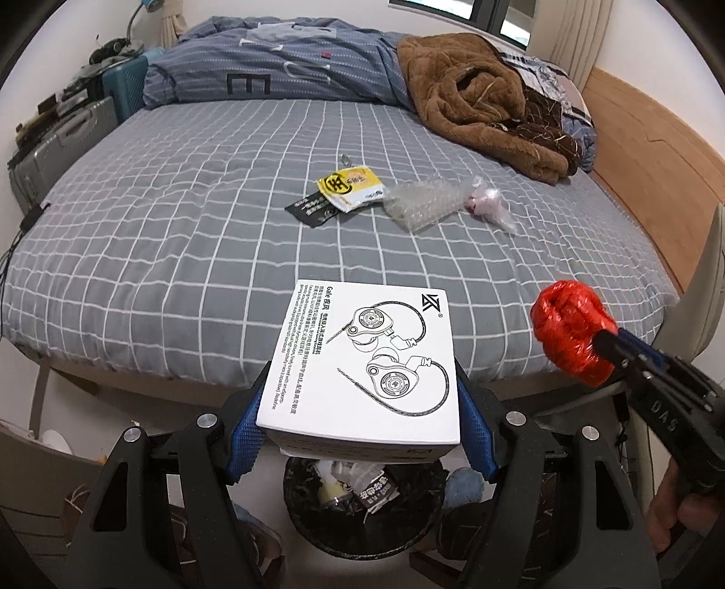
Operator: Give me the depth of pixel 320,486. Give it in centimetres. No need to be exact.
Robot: 53 centimetres or so.
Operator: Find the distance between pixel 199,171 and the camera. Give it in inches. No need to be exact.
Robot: About 15 inches from the camera.
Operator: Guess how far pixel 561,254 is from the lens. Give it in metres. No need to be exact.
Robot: It's about 0.43 metres away.
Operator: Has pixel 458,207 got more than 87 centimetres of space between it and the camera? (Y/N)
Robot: N
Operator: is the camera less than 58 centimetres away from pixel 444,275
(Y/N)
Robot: Y
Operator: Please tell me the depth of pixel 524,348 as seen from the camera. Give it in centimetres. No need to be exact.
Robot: Looks like 31 centimetres.
